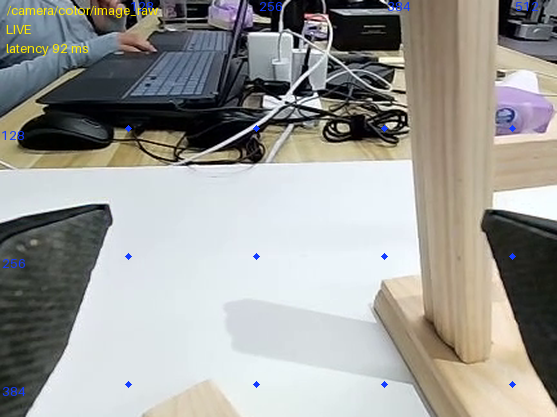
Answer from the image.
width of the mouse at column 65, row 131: 49 mm
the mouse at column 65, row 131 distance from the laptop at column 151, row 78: 228 mm
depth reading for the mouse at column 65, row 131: 496 mm
